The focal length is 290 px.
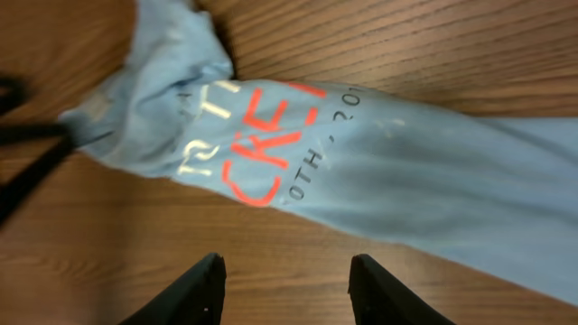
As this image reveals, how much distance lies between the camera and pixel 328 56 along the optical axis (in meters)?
0.237

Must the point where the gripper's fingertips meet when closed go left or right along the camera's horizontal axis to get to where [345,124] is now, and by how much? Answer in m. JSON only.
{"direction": "right", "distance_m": 0.046}

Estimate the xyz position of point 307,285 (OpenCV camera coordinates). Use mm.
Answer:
(22, 129, 303)

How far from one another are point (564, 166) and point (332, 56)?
182 mm

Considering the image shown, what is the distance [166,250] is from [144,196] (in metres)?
0.073

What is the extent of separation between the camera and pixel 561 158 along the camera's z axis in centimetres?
20.1

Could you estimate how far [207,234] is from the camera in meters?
0.331

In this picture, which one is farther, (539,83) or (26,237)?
(26,237)

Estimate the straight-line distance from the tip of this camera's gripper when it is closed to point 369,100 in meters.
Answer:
0.156

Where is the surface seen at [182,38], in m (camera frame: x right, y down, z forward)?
(-0.084, -0.100, 0.237)

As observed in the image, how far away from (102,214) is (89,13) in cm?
24.3

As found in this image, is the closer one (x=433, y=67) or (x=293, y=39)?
(x=433, y=67)

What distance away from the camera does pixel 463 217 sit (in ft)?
0.762

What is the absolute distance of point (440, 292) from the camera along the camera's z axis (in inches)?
10.06

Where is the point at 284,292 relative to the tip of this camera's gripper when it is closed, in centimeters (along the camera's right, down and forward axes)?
(-0.2, 10.7, 22.1)

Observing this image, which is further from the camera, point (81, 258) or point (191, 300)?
point (81, 258)

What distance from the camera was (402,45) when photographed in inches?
8.52

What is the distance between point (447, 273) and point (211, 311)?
23.6 cm

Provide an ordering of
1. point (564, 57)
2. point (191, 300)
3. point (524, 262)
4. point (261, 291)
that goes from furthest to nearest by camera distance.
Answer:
point (261, 291), point (524, 262), point (564, 57), point (191, 300)

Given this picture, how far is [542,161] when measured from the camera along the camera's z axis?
0.205 metres

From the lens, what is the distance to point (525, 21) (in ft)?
0.621

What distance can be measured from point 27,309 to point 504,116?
0.761 m

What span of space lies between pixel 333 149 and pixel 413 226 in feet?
0.307

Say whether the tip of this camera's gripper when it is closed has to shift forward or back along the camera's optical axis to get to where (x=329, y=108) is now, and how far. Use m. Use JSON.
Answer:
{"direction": "forward", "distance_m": 0.122}

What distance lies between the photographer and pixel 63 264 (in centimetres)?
44.9

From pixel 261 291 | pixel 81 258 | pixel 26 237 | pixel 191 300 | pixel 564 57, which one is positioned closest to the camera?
pixel 191 300

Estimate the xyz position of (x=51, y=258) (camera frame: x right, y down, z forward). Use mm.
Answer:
(-369, 153, 456)
